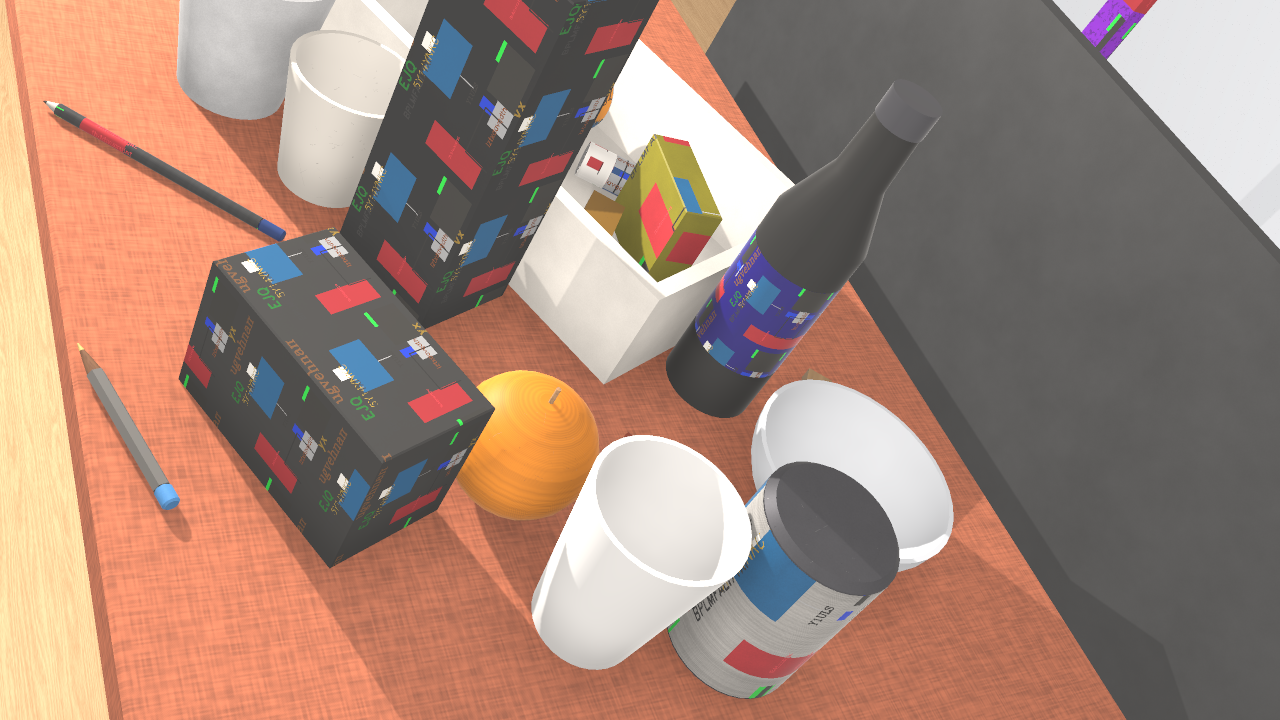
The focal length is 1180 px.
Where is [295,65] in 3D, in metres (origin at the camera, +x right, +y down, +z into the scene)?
(-0.189, -0.161, 0.646)

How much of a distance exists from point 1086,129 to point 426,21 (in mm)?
585

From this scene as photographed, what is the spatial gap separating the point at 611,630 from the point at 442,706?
82mm

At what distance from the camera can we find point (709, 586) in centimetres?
50.6

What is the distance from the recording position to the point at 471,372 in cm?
66.5

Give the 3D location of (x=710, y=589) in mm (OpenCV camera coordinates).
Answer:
(31, 100, 512)

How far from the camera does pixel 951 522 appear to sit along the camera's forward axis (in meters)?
0.687

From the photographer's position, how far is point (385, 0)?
77.5 cm

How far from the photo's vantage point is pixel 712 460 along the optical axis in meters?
0.706

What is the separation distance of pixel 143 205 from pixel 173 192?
0.021m

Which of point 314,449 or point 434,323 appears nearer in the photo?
point 314,449

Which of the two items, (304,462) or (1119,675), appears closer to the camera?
(304,462)

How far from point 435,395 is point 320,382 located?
2.02 inches

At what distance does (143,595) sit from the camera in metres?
0.494

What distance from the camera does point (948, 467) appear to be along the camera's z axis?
807 mm

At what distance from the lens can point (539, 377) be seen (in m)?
0.588

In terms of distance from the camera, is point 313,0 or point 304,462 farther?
point 313,0
